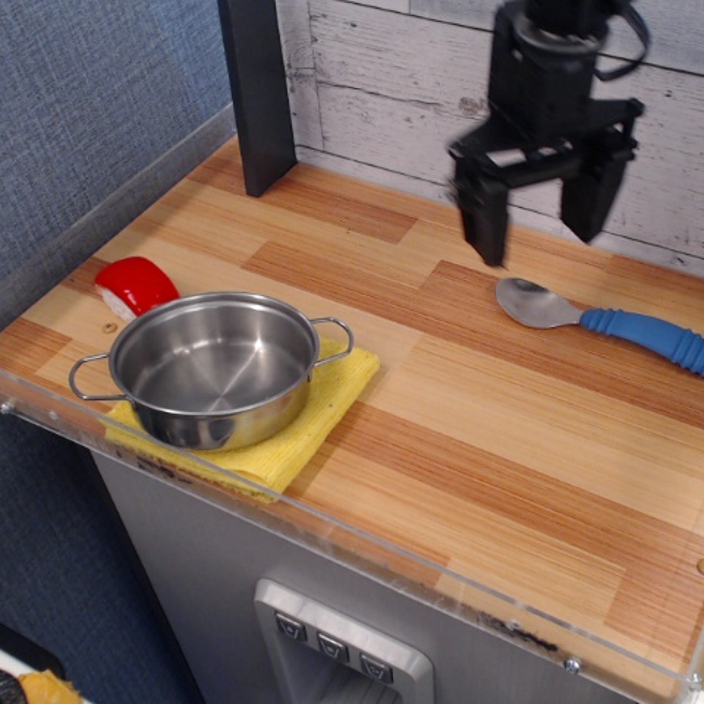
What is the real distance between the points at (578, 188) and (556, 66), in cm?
8.5
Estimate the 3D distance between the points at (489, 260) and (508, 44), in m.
0.098
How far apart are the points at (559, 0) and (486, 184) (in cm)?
8.2
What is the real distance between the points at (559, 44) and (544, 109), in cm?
3.0
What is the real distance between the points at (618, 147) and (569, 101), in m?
0.045
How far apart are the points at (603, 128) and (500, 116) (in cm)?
4.8
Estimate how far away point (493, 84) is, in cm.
41.5
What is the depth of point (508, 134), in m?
0.401
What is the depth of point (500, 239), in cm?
42.2
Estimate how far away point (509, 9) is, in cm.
39.6
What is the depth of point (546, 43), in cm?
36.6
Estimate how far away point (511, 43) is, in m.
0.390
